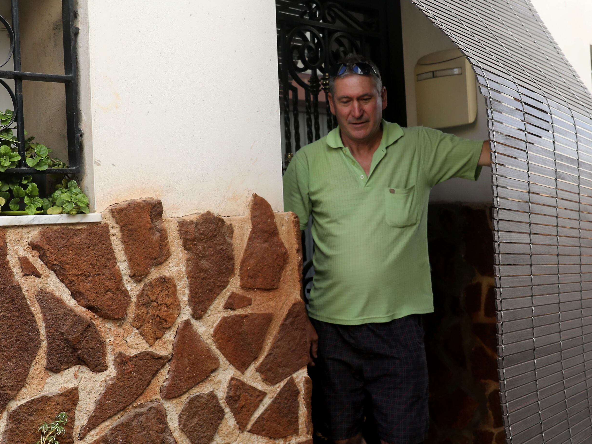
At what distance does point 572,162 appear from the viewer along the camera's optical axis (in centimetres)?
299

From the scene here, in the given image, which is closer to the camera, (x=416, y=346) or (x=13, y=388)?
(x=13, y=388)

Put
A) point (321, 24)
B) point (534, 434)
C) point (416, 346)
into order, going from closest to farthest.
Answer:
1. point (534, 434)
2. point (416, 346)
3. point (321, 24)

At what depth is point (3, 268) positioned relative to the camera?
6.86 ft

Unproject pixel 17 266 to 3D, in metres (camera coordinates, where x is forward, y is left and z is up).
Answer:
(2.12, 0.71, -0.11)

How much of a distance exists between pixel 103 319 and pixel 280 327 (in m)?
0.68

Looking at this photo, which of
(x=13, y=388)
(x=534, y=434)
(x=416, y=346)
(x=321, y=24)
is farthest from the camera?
(x=321, y=24)

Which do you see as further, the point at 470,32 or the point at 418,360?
the point at 418,360

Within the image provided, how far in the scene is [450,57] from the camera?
3.89 meters

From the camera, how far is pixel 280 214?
2.80 meters

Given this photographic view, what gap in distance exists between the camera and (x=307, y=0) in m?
3.75

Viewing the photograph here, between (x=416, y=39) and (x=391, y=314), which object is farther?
(x=416, y=39)

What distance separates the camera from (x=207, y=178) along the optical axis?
8.52ft

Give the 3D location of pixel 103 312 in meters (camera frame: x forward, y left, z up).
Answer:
(2.29, 0.53, -0.25)

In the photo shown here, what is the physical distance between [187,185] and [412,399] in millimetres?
1296

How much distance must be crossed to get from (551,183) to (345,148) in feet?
2.61

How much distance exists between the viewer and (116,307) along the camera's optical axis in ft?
7.59

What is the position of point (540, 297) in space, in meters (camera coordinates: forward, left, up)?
(2.72, -0.84, -0.26)

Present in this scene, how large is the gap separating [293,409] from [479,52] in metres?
1.36

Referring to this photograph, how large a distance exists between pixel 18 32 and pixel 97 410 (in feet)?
3.51

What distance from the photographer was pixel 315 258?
3.19m

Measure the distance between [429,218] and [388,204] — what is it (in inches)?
48.1

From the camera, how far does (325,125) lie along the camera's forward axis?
3.88 meters
